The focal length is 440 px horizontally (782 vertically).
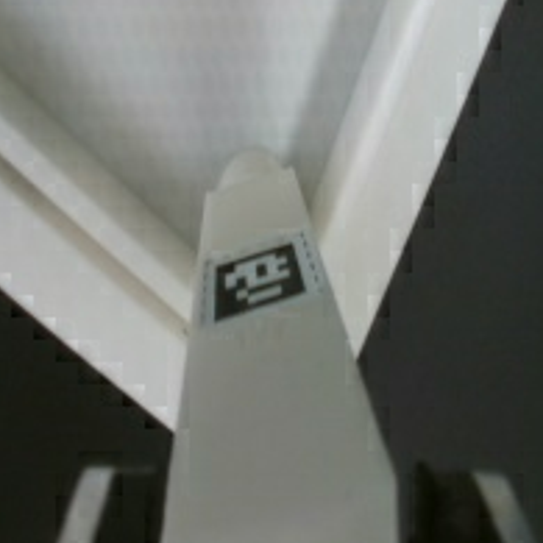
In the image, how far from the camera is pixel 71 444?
0.646 ft

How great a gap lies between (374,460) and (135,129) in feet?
0.45

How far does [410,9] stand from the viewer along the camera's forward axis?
14.9 centimetres

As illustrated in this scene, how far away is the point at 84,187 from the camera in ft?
0.51

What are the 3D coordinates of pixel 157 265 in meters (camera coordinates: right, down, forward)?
(-0.042, -0.001, 0.161)

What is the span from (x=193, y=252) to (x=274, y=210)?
62mm

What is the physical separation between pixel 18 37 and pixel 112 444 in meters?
0.10

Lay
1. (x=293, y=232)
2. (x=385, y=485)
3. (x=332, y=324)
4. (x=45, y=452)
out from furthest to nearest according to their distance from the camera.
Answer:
1. (x=45, y=452)
2. (x=293, y=232)
3. (x=332, y=324)
4. (x=385, y=485)

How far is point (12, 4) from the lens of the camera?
159 millimetres

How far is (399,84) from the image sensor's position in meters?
0.15

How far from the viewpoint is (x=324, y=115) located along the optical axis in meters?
0.18

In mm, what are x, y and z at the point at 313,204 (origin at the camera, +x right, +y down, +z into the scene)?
(17, -16, 183)

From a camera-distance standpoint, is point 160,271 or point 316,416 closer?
point 316,416

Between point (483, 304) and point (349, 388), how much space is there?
152 mm

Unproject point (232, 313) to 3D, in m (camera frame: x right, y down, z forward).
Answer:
(-0.009, 0.005, 0.098)

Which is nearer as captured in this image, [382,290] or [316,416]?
[316,416]

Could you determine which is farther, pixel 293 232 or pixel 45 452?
pixel 45 452

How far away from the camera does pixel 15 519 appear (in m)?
0.20

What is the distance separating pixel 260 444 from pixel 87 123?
0.430ft

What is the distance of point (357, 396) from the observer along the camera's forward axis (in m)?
0.07

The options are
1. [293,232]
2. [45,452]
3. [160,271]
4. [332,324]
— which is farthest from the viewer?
[45,452]

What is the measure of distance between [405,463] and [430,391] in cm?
2.4

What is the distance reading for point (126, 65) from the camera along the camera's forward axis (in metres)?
0.17
